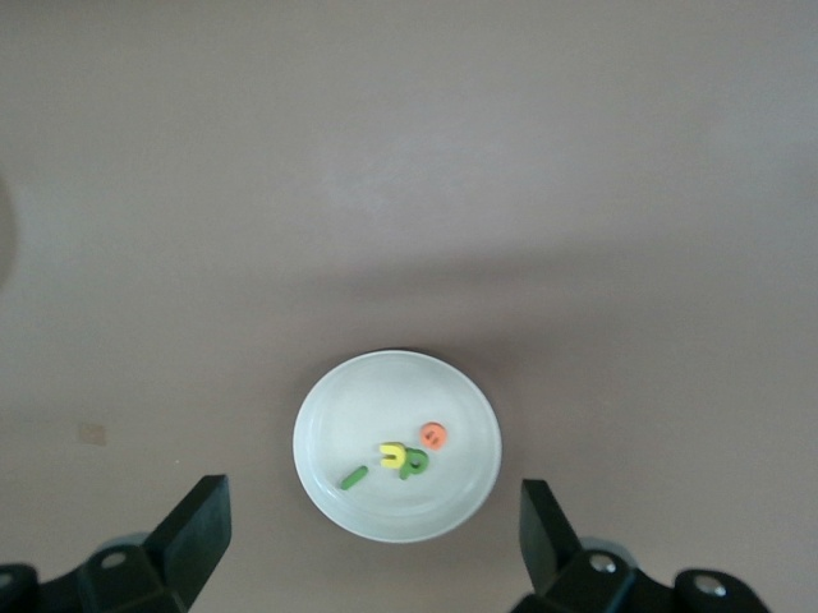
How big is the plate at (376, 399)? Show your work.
Actual size ≈ 19.9 cm
Edge pixels: (293, 446), (500, 446)
Size in pixels = 500 - 293 = 207 px
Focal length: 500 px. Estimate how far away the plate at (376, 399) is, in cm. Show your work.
Distance = focal length × actual size / size in pixels = 500 × 19.9 / 207 = 48.1 cm
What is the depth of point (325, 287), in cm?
47.3
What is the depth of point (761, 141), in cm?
43.3
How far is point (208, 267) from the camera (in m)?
0.47
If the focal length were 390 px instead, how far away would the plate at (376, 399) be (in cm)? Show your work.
Distance = focal length × actual size / size in pixels = 390 × 19.9 / 207 = 37.5 cm
